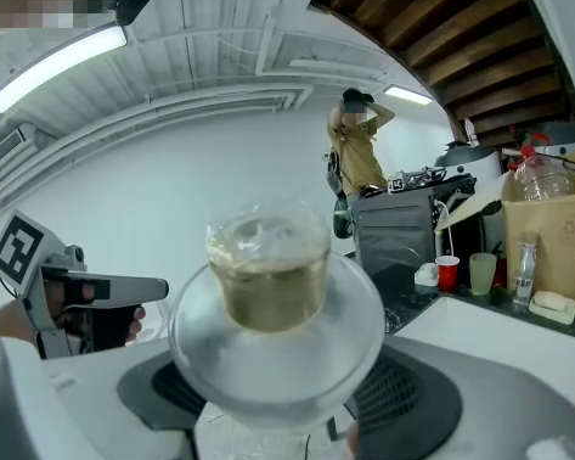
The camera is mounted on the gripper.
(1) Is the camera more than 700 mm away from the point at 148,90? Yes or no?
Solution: Yes
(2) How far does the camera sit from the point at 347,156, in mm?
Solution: 1284 mm
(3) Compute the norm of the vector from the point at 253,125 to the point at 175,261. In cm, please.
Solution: 186.9 cm
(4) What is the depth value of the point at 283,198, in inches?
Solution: 89.6 in
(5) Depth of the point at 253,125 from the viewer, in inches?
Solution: 83.8 in
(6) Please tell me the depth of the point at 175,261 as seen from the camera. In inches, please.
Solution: 72.0 in
